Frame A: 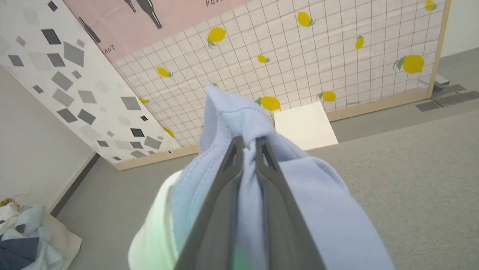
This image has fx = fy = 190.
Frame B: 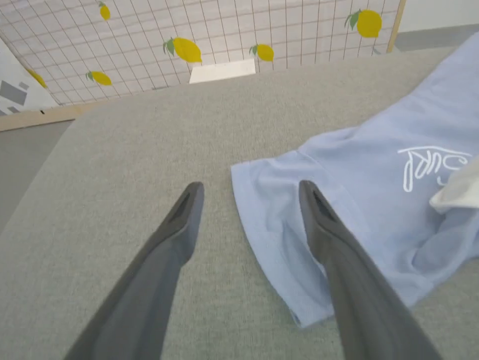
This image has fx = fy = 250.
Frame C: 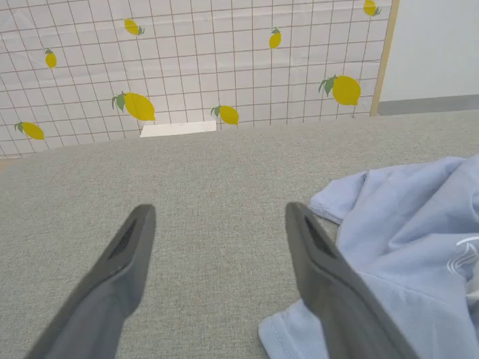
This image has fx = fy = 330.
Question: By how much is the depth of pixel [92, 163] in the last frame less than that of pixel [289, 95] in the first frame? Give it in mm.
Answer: 448

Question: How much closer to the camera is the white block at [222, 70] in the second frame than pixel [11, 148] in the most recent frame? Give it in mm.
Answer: 175

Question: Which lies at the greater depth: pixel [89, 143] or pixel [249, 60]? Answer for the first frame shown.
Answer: pixel [89, 143]

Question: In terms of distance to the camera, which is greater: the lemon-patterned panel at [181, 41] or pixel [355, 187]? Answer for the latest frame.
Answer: lemon-patterned panel at [181, 41]

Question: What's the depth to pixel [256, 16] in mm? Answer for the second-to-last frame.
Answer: 716

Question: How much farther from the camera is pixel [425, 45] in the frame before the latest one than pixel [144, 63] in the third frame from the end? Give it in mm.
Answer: 180

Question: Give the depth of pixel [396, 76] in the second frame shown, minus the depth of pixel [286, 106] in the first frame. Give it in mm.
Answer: -606

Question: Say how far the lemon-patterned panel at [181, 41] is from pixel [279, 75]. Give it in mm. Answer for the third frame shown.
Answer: 280

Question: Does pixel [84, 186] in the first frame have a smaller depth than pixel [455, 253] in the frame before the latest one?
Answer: No.

